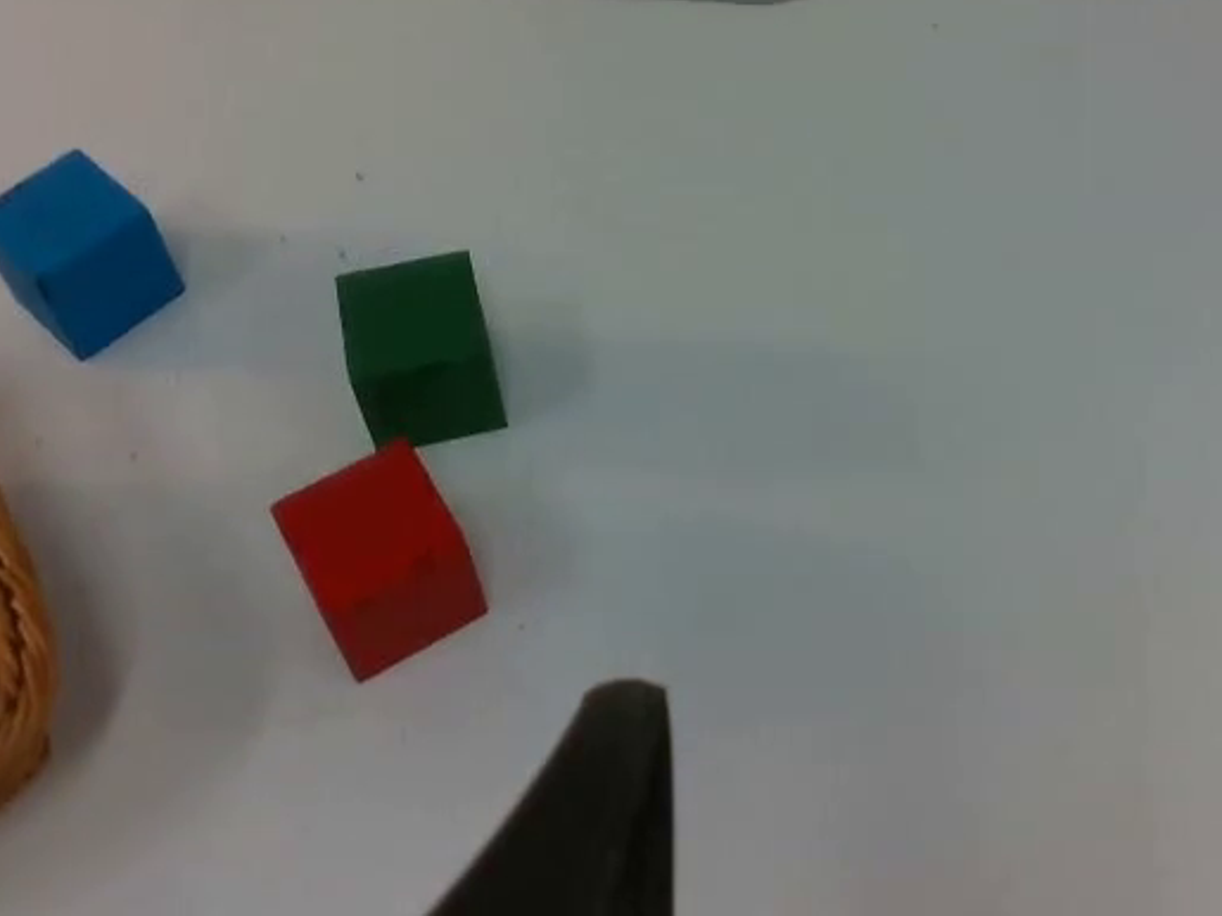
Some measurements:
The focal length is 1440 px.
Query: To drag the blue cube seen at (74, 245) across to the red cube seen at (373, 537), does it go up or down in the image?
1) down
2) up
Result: 1
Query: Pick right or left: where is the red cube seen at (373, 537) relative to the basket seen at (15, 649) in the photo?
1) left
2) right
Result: 2
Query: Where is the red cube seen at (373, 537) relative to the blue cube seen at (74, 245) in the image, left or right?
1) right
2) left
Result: 1
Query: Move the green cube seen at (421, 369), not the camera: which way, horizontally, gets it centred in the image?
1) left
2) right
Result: 2
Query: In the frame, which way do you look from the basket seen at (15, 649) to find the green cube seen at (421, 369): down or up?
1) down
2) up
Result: 2
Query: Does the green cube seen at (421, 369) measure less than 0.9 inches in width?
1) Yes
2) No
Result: 2
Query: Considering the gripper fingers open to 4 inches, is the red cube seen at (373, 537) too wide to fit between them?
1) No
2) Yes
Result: 1
